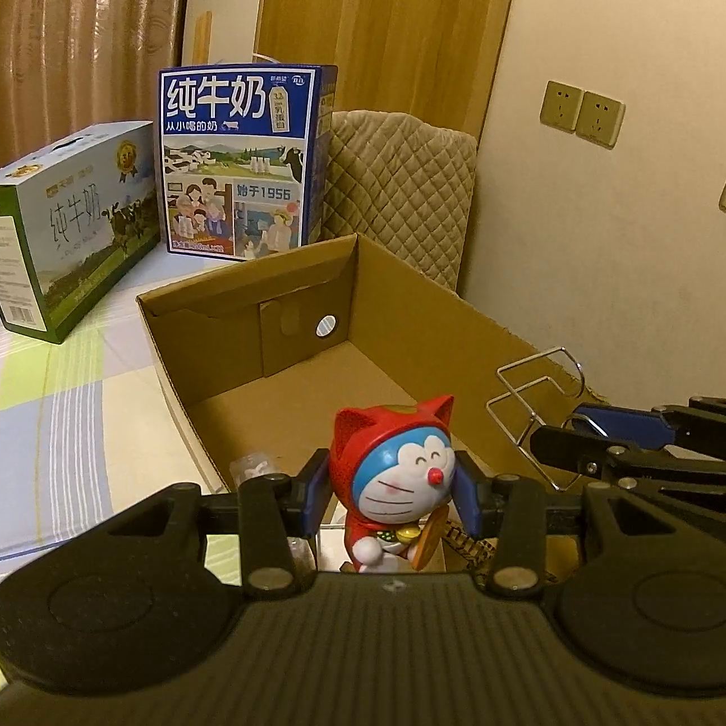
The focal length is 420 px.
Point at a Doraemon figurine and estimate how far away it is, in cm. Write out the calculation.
Position in the image: (390, 454)
Opposite edges: (333, 487), (451, 482)
Size in pixels = sqrt((451 - 333)**2 + (487 - 482)**2) = 118 px
Real size ~ 3.9 cm
Depth = focal length * real size / size in pixels = 420 * 3.9 / 118 = 13.9 cm
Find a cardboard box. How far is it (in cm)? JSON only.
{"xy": [63, 221], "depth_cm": 34.5}
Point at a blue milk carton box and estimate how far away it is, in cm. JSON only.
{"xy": [243, 138], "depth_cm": 45.1}
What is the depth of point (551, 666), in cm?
4.0
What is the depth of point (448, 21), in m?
0.587
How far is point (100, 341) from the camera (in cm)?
40.2
